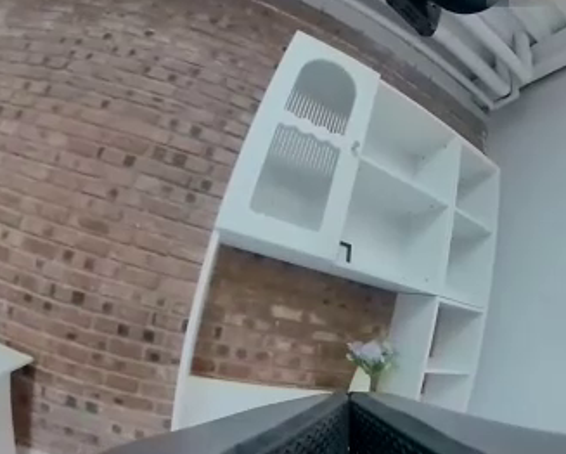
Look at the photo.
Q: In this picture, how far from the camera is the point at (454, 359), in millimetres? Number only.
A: 814
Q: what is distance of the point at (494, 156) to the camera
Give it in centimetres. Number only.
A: 129
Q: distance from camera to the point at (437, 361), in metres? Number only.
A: 0.89
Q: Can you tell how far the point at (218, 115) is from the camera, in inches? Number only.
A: 38
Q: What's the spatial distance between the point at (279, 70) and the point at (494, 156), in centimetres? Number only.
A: 144
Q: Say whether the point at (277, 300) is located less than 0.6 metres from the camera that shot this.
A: No.
